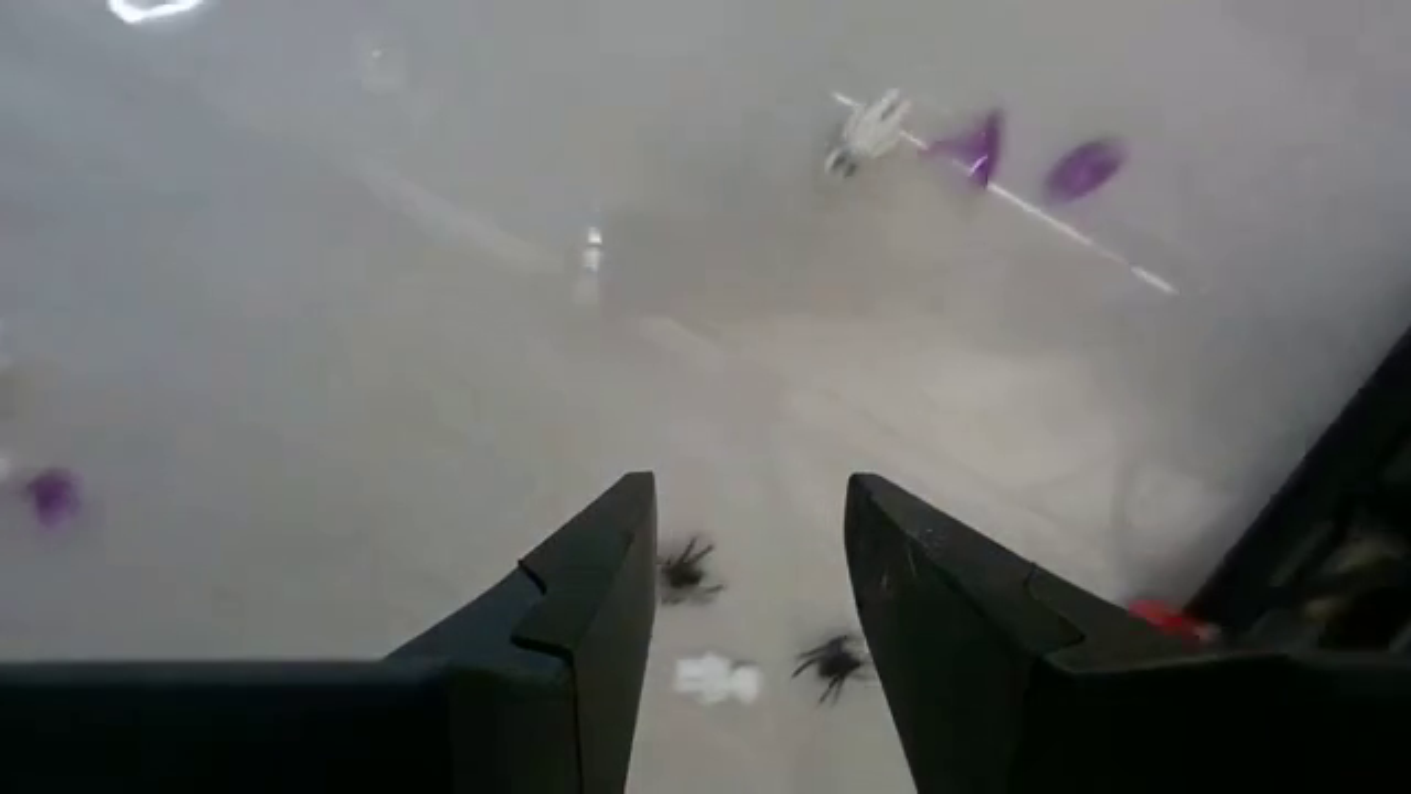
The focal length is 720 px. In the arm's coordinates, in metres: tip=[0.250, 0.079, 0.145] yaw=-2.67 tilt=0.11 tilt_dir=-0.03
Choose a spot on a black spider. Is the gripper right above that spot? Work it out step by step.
Black spider: pixel (834, 660)
Going straight down, the gripper lands at: (772, 319)
Gap right in the image ~ 0.030 m
Gap up in the image ~ -0.140 m
Image right, in the arm's axes = (cos(yaw), sin(yaw)) = (cos(-2.67), sin(-2.67)) = (-0.891, -0.454)
Image up, in the arm's axes = (-sin(yaw), cos(yaw)) = (0.454, -0.891)
Move = gap right * image right + gap up * image up = 0.030 * (-0.891, -0.454) + (-0.140) * (0.454, -0.891) = (-0.090, 0.111) m
Goal = tip + move = (0.250, 0.079) + (-0.090, 0.111) = (0.160, 0.190) m
Length of the move = sqrt((-0.090)**2 + 0.111**2) = 0.143 m
Lined up (within 0.02 m)? 0.143 >= 0.02, so no
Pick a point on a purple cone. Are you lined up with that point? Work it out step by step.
Purple cone: pixel (1090, 164)
Going straight down, the gripper lands at: (772, 319)
Gap right in the image ~ 0.102 m
Gap up in the image ~ 0.053 m
Image right, in the arm's axes = (cos(yaw), sin(yaw)) = (cos(-2.67), sin(-2.67)) = (-0.891, -0.454)
Image up, in the arm's axes = (-sin(yaw), cos(yaw)) = (0.454, -0.891)
Move = gap right * image right + gap up * image up = 0.102 * (-0.891, -0.454) + 0.053 * (0.454, -0.891) = (-0.067, -0.094) m
Goal = tip + move = (0.250, 0.079) + (-0.067, -0.094) = (0.183, -0.015) m
Length of the move = sqrt((-0.067)**2 + (-0.094)**2) = 0.115 m
Lined up (within 0.02 m)? 0.115 >= 0.02, so no
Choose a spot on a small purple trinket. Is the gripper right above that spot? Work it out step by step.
Small purple trinket: pixel (51, 488)
Going straight down, the gripper lands at: (772, 319)
Gap right in the image ~ -0.282 m
Gap up in the image ~ -0.069 m
Image right, in the arm's axes = (cos(yaw), sin(yaw)) = (cos(-2.67), sin(-2.67)) = (-0.891, -0.454)
Image up, in the arm's axes = (-sin(yaw), cos(yaw)) = (0.454, -0.891)
Move = gap right * image right + gap up * image up = -0.282 * (-0.891, -0.454) + (-0.069) * (0.454, -0.891) = (0.220, 0.190) m
Goal = tip + move = (0.250, 0.079) + (0.220, 0.190) = (0.470, 0.269) m
Length of the move = sqrt(0.220**2 + 0.190**2) = 0.291 m
Lined up (within 0.02 m)? 0.291 >= 0.02, so no
